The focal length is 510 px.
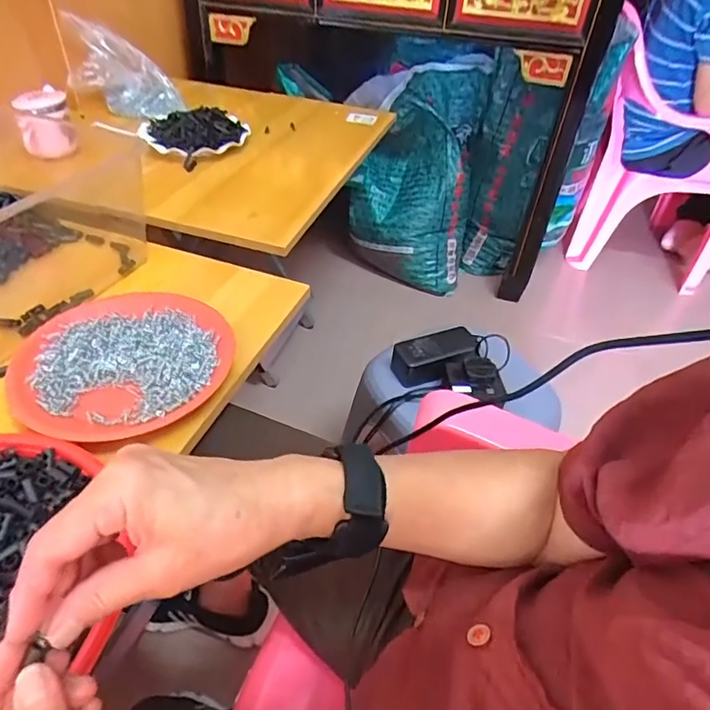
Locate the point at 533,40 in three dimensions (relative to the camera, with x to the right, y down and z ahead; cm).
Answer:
(36.4, -64.2, 103.6)

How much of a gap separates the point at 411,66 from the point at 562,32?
15.16 inches

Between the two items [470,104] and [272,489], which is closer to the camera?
[272,489]

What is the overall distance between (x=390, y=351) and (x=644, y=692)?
0.643 metres

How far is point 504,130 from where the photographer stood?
1347mm

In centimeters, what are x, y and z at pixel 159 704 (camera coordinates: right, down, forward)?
(-25.9, 46.2, 67.9)

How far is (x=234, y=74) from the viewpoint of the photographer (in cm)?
128.7

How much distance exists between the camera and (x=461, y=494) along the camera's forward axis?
314 millimetres

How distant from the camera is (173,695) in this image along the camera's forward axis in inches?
28.09

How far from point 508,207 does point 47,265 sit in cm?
115.7

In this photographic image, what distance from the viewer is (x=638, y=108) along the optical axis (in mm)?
1340

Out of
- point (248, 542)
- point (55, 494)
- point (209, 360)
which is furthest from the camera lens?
point (209, 360)

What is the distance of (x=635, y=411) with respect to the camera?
10.92 inches

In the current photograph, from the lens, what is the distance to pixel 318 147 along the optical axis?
118.8cm

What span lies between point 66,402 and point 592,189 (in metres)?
1.457

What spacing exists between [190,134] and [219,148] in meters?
0.051

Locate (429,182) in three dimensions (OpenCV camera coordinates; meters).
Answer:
(0.200, -0.467, 1.370)

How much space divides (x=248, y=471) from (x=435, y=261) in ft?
4.093

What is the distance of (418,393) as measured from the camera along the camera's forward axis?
74.8 cm

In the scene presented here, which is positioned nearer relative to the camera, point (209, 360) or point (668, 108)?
point (209, 360)

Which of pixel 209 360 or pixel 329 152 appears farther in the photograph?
pixel 329 152

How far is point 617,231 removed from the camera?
158.9 centimetres

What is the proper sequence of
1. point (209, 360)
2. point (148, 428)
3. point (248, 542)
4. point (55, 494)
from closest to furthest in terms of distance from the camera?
point (248, 542) < point (55, 494) < point (148, 428) < point (209, 360)
